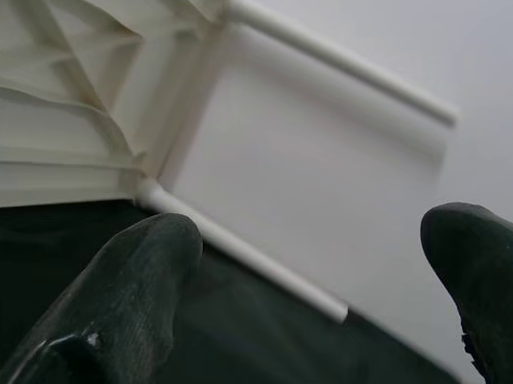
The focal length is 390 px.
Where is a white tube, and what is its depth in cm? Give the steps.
Pixel: (154, 198)
Edges: (139, 187), (344, 319)
Size in pixels = √((344 − 139)² + (319 − 187)²) = 244 px
Physical size ≈ 37.4 cm
Depth = focal length × physical size ÷ size in pixels = 390 × 37.4 ÷ 244 = 59.8 cm
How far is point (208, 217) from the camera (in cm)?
67.8
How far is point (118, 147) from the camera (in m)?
0.498
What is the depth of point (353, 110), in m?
0.589
